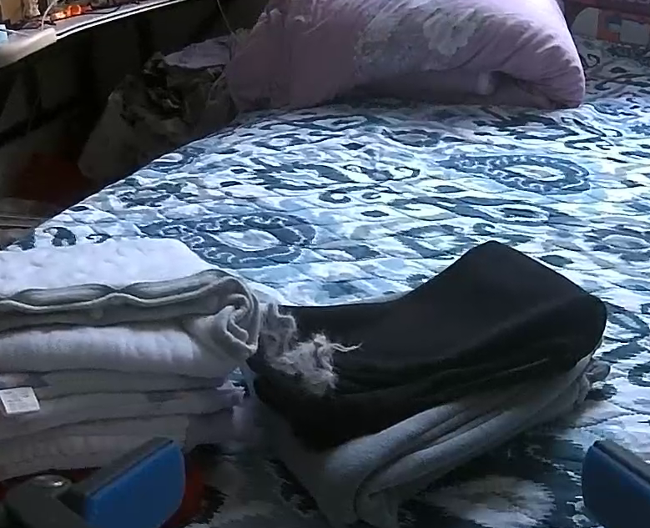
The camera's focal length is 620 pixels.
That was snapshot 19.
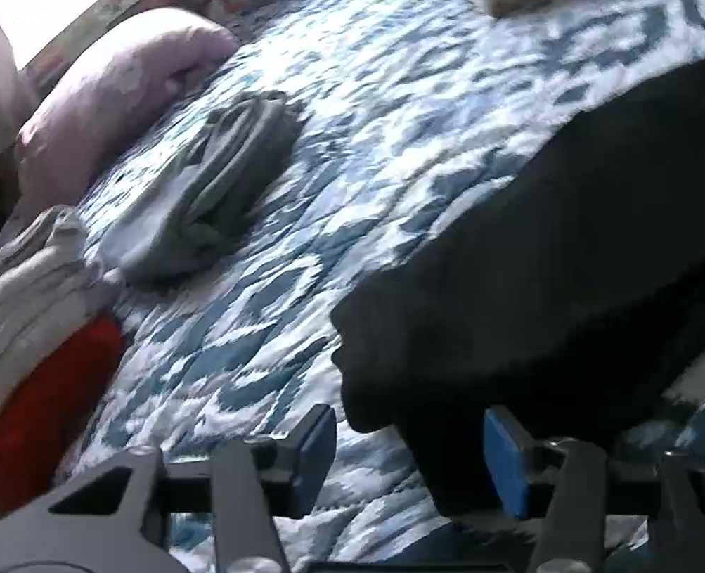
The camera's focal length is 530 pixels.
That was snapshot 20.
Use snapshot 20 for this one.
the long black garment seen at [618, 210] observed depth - 0.19 m.
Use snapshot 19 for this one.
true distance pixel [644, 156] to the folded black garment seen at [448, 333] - 0.69 m.
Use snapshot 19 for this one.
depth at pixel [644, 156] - 0.89 m.
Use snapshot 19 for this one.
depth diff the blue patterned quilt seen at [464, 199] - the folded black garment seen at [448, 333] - 0.36 m.
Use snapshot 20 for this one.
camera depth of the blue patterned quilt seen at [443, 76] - 0.44 m.
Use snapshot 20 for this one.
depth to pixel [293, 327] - 0.29 m.
